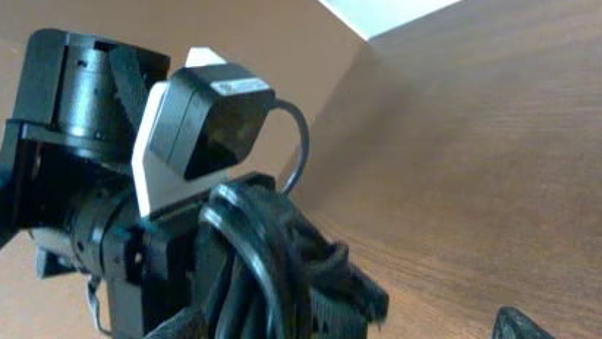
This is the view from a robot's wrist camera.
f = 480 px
Please tell me the depth of the surface at (249, 49) as seen from the camera. Report lengths in cm.

Approx. 92.7 cm.

Determine whether the surface at (13, 81) is positioned farther from the camera than the surface at (324, 314).

Yes.

If I'm looking through this camera, how far away is the surface at (352, 87), in cm?

Approx. 89.4 cm.

How much is the distance from the surface at (276, 156) to the surface at (13, 81), in cm?

Approx. 45.3 cm.

For this image, is the surface at (557, 9) less than 30 cm away from the camera?

No.

